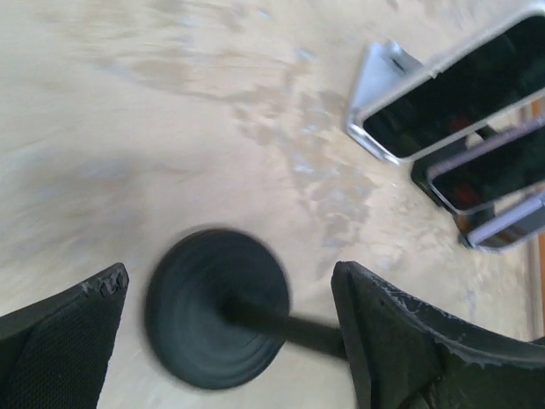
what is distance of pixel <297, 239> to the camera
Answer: 31.8 centimeters or so.
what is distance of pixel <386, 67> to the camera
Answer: 39.1 centimeters or so.
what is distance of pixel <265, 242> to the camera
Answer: 30.0 centimeters or so.
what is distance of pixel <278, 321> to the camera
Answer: 21.2 centimeters or so.
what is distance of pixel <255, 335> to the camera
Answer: 27.5 centimeters or so.
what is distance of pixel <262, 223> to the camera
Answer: 29.9 centimeters or so.
